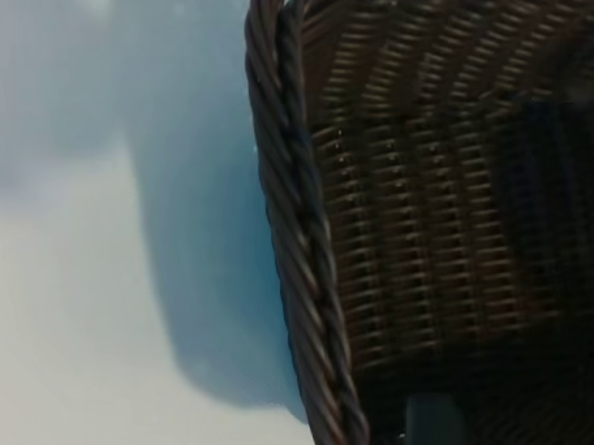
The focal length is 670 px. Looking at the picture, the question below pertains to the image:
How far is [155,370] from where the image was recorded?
0.681 ft

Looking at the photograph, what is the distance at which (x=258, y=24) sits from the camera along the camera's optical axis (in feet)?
0.490

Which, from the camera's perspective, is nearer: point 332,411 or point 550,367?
point 332,411

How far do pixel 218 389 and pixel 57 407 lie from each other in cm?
4.6

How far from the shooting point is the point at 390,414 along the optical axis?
8.74 inches

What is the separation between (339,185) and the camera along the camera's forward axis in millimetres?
216

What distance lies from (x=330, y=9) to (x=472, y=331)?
0.408 ft

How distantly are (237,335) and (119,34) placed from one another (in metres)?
0.100

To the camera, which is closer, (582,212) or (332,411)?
(332,411)

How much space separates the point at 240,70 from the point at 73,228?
0.236 feet

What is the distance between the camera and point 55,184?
199 mm

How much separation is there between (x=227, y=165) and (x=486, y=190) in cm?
9.2

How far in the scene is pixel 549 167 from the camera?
0.247 metres

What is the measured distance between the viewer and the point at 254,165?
0.221 m

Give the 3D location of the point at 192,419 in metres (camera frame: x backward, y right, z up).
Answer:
(-0.211, -0.032, -0.061)

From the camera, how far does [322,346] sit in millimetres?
152

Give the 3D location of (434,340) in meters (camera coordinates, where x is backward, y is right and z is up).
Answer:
(-0.227, 0.047, -0.040)

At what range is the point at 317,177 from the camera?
15.2cm

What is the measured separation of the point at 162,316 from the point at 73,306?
2.6cm

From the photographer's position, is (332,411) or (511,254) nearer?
(332,411)

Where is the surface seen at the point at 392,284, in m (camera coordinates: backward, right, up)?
(-0.223, 0.032, -0.021)
